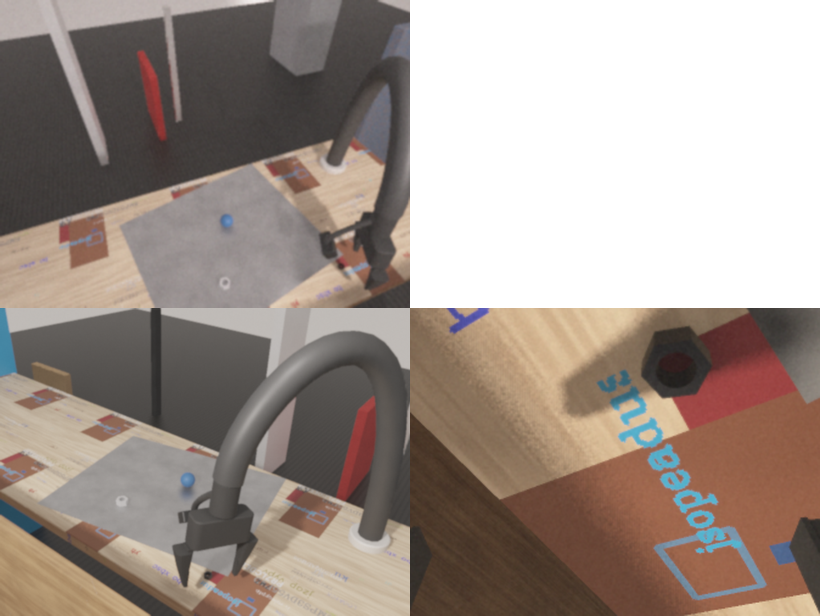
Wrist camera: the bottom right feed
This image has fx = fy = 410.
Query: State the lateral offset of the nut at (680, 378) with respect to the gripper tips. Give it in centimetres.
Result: 2 centimetres right
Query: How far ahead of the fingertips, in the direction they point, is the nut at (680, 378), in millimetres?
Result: 26 millimetres
